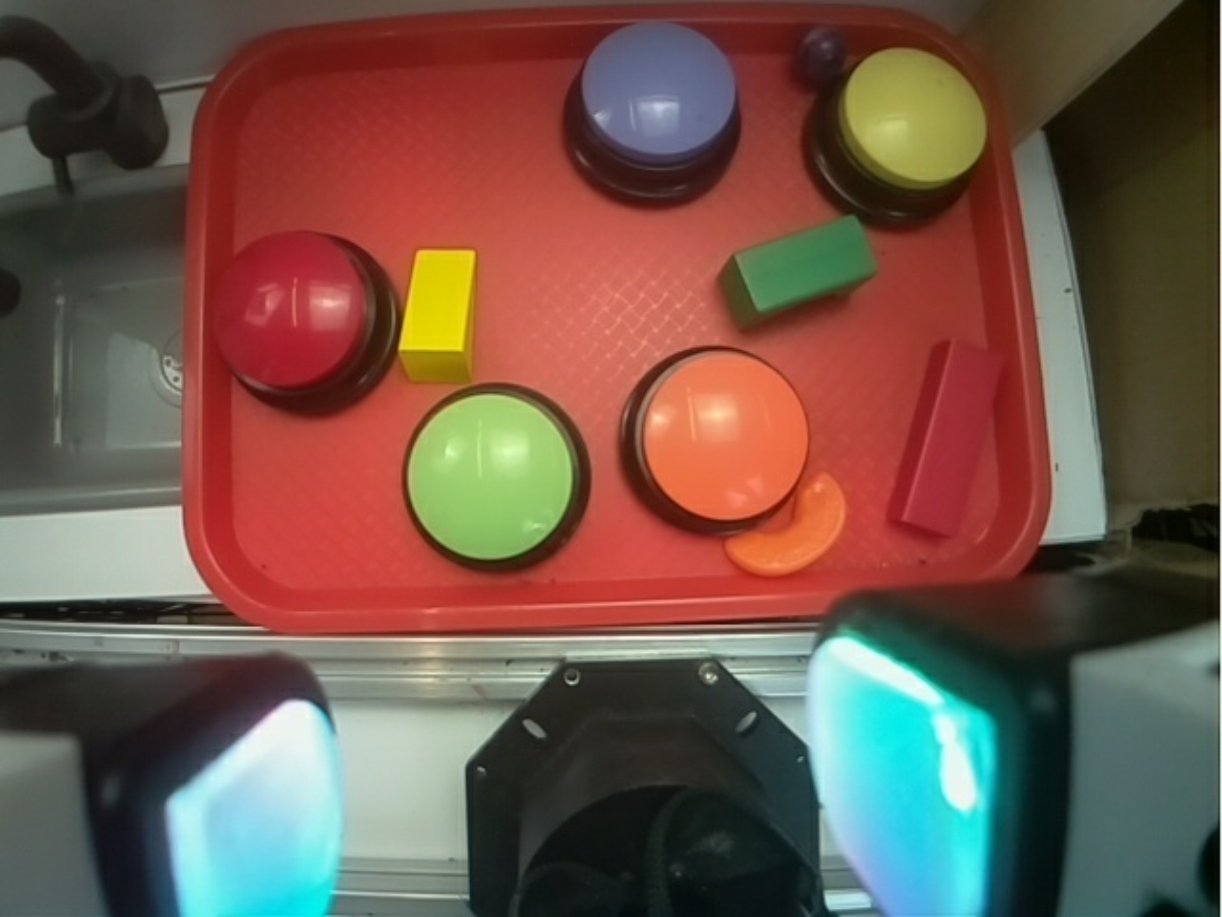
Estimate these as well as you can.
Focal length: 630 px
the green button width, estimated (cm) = 8.0
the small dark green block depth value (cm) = 27.5
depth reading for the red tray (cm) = 29.5
